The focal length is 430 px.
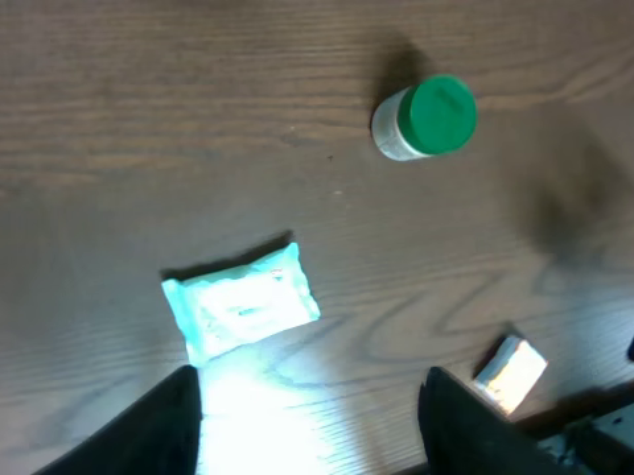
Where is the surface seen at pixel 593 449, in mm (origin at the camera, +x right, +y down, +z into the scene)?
(318, 244, 496)

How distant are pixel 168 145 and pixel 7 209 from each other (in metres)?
0.144

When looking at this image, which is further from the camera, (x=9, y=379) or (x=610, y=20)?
(x=610, y=20)

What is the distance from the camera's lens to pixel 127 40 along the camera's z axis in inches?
14.50

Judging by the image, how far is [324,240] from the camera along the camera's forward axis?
436mm

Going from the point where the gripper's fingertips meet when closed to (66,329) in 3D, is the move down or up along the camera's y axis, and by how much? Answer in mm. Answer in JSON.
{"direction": "down", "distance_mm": 48}

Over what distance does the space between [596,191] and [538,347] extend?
0.669 feet

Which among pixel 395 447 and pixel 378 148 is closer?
pixel 378 148

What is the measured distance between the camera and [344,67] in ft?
1.398

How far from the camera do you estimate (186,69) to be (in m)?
0.385

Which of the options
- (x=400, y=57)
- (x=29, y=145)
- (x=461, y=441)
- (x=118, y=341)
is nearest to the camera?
(x=461, y=441)

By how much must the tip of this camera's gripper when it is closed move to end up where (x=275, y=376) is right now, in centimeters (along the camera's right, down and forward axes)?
(-3.9, 10.7, 33.8)

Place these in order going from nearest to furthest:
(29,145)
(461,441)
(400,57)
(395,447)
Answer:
(461,441) → (29,145) → (400,57) → (395,447)

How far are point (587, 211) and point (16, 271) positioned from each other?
61.5 centimetres

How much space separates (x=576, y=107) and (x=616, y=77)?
7.0 centimetres

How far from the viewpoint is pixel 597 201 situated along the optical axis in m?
0.532

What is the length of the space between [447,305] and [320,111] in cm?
25.3

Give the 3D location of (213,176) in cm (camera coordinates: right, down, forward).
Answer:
(-9.7, -5.7, 39.9)

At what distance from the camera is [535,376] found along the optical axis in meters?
0.494

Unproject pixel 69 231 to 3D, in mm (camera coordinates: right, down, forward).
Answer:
(-217, -5, 368)

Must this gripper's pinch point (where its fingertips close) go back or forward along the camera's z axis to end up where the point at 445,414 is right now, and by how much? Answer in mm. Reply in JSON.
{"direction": "back", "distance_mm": 19}

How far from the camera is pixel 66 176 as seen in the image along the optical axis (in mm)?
364

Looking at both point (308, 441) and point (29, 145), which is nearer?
point (29, 145)

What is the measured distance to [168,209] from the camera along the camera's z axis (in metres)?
0.390

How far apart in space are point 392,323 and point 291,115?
243 mm

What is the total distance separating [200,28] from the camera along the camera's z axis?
38.5 centimetres

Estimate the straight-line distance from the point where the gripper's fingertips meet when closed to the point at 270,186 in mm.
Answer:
333
